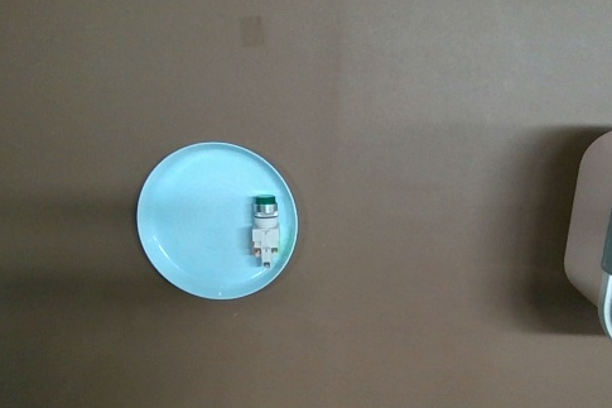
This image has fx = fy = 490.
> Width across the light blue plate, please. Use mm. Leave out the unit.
185
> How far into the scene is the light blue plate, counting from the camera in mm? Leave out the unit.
574
